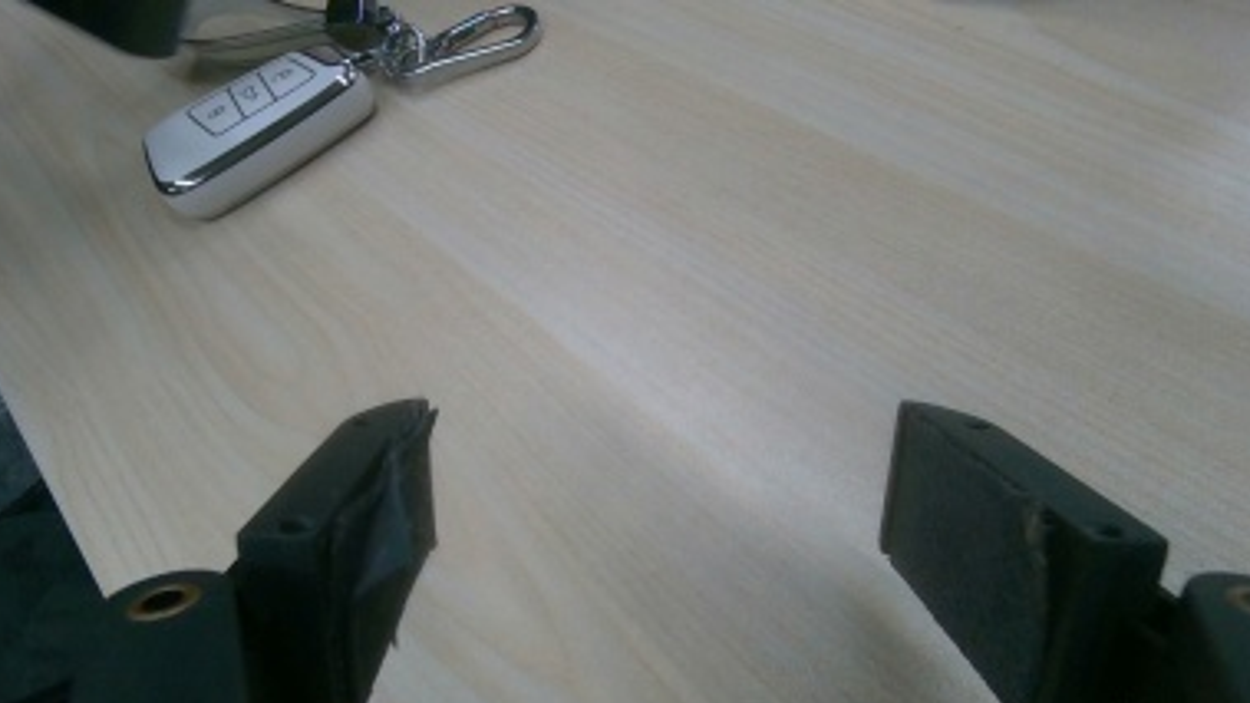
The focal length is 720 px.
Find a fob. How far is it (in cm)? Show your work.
Position in the image: (232, 140)
Edge pixels: (157, 187), (355, 69)
Apparent span = √((355 - 157)² + (187 - 69)²) = 230 px
Actual span ≈ 6.5 cm
Depth = focal length · actual span / apparent span = 720 · 6.5 / 230 = 20.3 cm
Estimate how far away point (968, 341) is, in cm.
14.2
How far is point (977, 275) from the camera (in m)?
0.148
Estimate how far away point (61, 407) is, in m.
0.191
